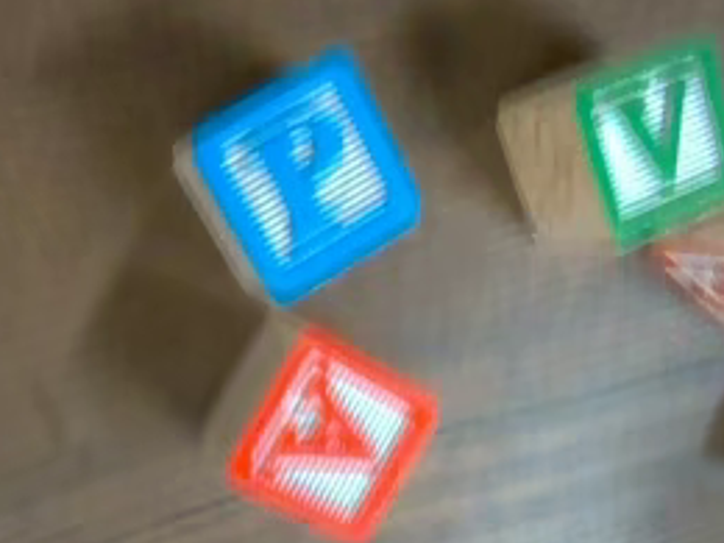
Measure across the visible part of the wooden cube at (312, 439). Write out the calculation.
True span ≈ 3.2 cm
Endpoints: (273, 509), (361, 354)
Span in pixels = √((361 - 273)² + (509 - 354)²) = 178 px
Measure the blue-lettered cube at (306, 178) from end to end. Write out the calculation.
True span ≈ 3.4 cm
Endpoints: (213, 232), (388, 133)
Span in pixels = √((388 - 213)² + (232 - 133)²) = 201 px
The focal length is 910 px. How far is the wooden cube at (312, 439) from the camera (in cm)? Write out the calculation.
Distance from the camera = focal length · true span / span in pixels = 910 · 3.2 / 178 = 16.4 cm
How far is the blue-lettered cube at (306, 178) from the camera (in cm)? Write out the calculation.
Distance from the camera = focal length · true span / span in pixels = 910 · 3.4 / 201 = 15.4 cm
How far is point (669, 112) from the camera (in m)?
0.165
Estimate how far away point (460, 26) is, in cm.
18.3
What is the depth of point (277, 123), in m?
0.149
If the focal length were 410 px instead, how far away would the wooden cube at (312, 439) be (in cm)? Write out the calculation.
Distance from the camera = focal length · true span / span in pixels = 410 · 3.2 / 178 = 7.4 cm
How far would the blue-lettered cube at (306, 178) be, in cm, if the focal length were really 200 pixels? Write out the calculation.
Distance from the camera = focal length · true span / span in pixels = 200 · 3.4 / 201 = 3.4 cm
